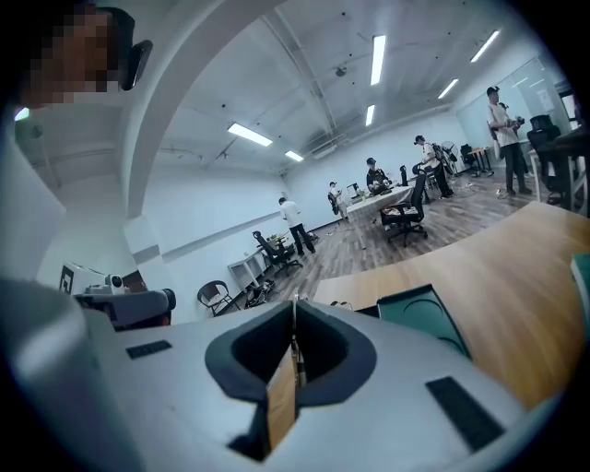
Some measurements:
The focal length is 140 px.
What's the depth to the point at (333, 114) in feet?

Approx. 11.2 ft

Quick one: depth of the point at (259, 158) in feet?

Approx. 13.2 ft

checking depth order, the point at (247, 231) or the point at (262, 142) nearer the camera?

The point at (262, 142)

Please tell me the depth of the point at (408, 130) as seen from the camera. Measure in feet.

Approx. 11.0 ft

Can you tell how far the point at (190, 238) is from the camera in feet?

Approx. 7.1 ft

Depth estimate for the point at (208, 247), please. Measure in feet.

Approx. 8.1 ft

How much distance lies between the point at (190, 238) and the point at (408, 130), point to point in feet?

Approx. 23.2 ft

